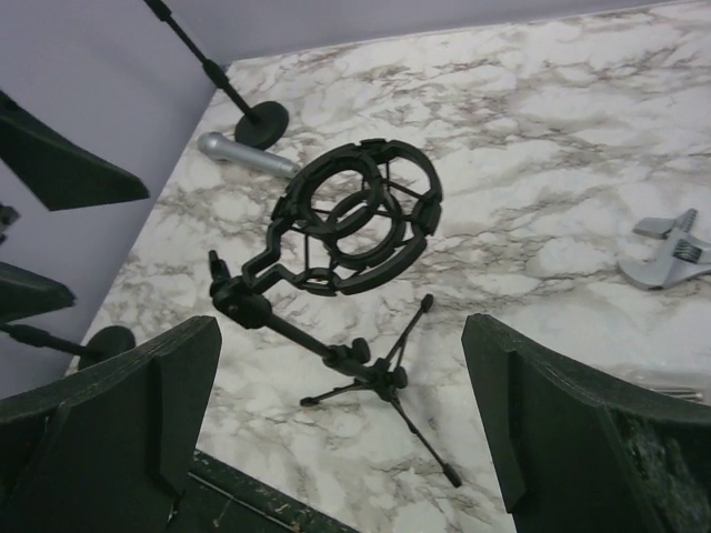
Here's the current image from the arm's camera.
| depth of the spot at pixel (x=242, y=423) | 54.4 centimeters. |
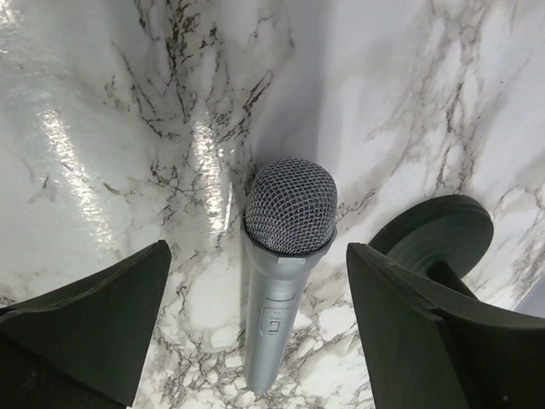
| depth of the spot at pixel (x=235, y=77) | 14.6 centimeters. |
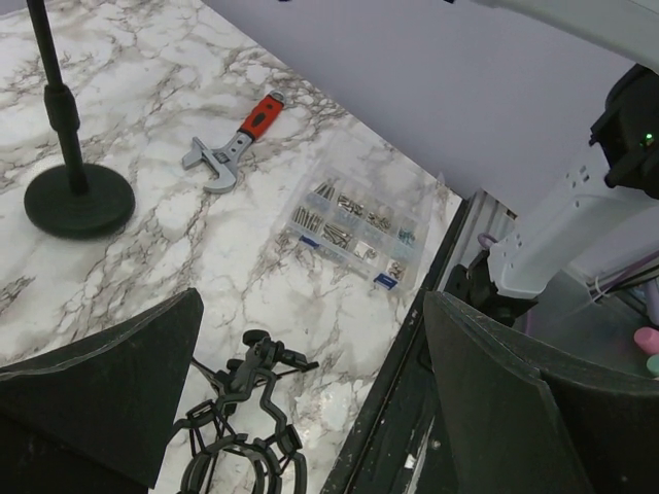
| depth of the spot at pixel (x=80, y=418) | 7.6 centimeters. |
